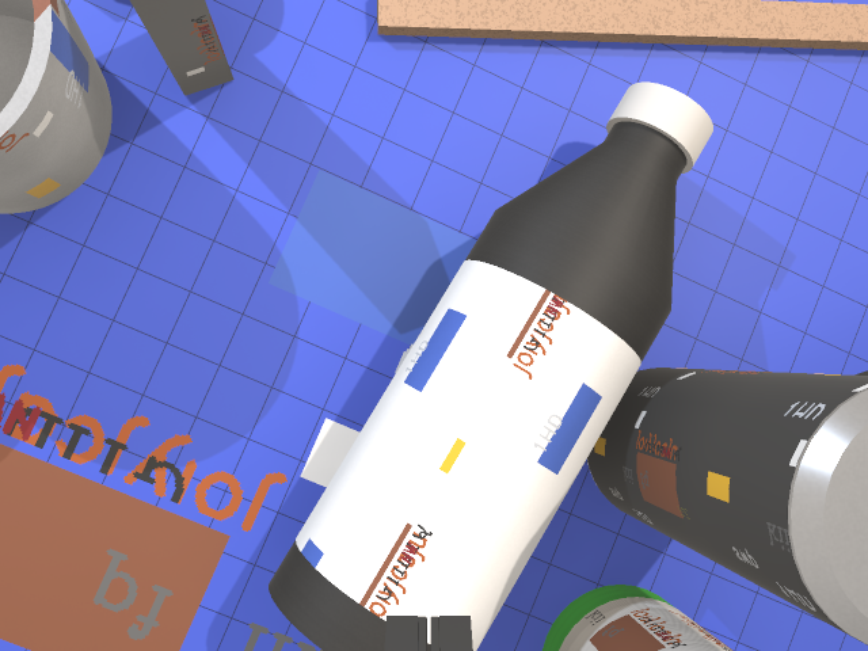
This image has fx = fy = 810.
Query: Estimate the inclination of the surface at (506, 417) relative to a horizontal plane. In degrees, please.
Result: 4
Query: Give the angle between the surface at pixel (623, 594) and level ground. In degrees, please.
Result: 89
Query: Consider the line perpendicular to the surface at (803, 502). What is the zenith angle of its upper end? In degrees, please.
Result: 45
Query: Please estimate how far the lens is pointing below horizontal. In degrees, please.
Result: 83
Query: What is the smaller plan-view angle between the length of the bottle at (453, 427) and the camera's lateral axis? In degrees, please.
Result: 59
